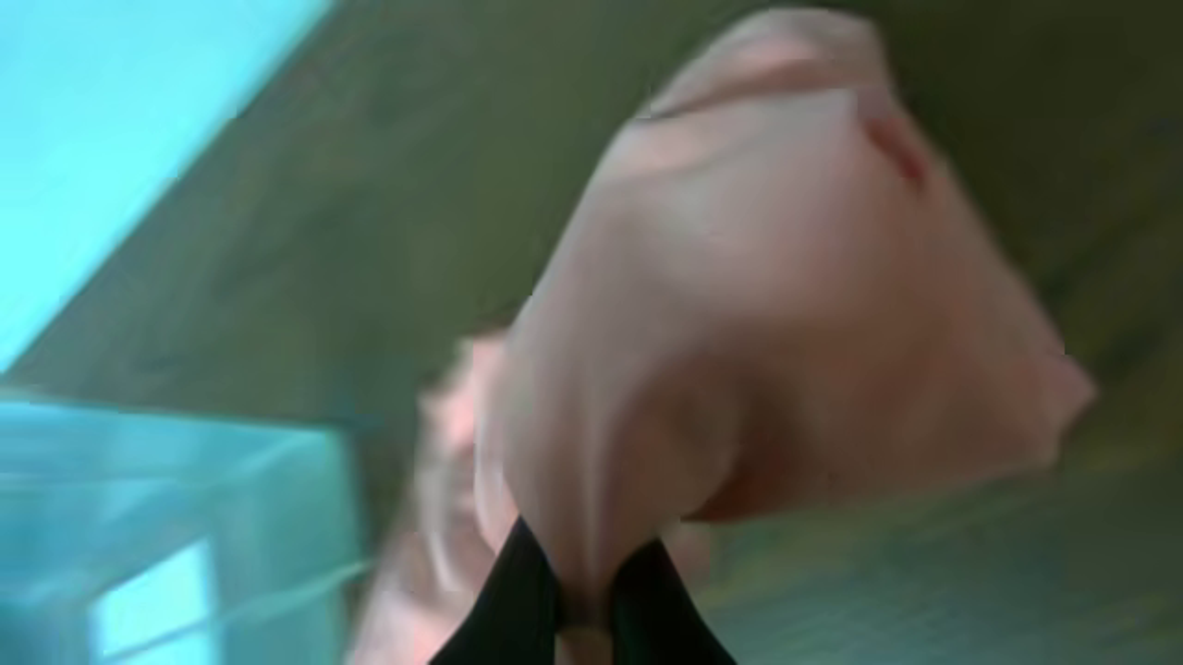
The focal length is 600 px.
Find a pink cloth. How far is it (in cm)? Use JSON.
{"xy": [777, 314], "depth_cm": 16.2}
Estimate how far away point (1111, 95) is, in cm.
14.9
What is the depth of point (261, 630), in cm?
28.5
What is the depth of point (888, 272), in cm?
15.8
